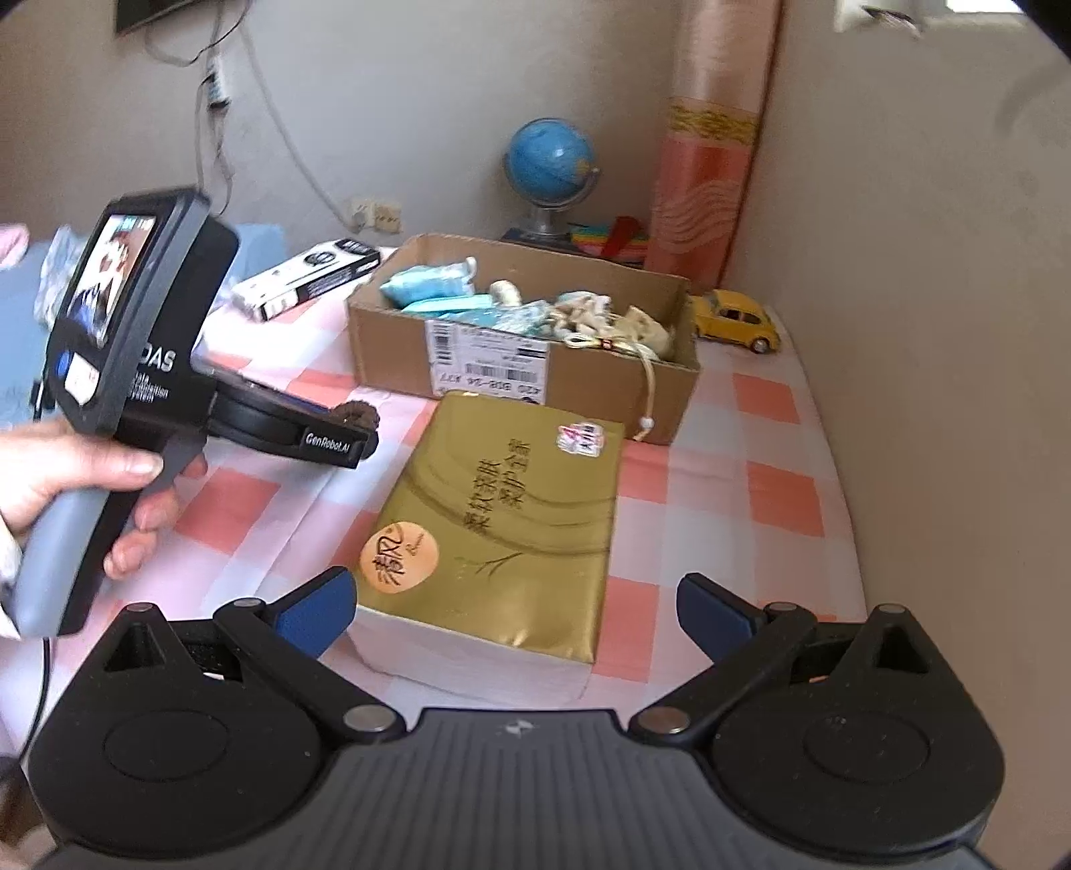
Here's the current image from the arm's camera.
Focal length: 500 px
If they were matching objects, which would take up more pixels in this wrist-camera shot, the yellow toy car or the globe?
the yellow toy car

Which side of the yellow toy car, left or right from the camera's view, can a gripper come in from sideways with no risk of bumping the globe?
right

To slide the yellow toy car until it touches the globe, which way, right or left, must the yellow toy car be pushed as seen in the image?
left

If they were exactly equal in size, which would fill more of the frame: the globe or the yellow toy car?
the yellow toy car

